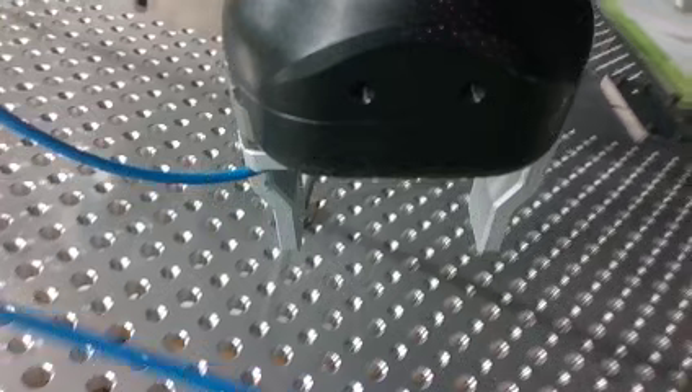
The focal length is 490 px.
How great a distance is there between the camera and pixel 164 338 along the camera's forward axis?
0.614ft

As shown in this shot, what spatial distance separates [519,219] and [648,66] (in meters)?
0.392

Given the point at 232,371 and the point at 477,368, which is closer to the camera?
the point at 232,371

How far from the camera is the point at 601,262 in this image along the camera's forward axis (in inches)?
11.54

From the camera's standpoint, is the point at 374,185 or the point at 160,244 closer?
the point at 160,244

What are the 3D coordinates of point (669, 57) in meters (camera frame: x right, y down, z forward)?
(0.392, -0.189, 0.611)

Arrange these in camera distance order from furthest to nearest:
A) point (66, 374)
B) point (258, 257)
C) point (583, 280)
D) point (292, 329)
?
1. point (583, 280)
2. point (258, 257)
3. point (292, 329)
4. point (66, 374)

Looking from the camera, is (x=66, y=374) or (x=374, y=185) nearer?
(x=66, y=374)

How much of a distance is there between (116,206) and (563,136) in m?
0.325

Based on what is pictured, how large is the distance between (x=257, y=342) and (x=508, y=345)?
0.116m

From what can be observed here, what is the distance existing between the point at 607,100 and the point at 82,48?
0.435m

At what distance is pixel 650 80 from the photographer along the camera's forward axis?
532 millimetres

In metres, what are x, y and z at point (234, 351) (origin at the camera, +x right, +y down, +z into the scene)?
(-0.045, 0.054, 0.191)

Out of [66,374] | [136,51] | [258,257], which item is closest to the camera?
[66,374]

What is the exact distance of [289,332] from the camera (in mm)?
204

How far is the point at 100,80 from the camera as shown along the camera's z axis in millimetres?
278

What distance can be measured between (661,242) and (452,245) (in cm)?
15.8

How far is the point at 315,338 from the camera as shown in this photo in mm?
205

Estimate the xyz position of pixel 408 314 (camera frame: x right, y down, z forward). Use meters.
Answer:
(0.026, 0.047, 0.227)

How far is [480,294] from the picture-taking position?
0.249 metres

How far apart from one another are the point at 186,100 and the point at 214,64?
0.046 metres

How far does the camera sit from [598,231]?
31.4 centimetres

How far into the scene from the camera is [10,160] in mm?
223
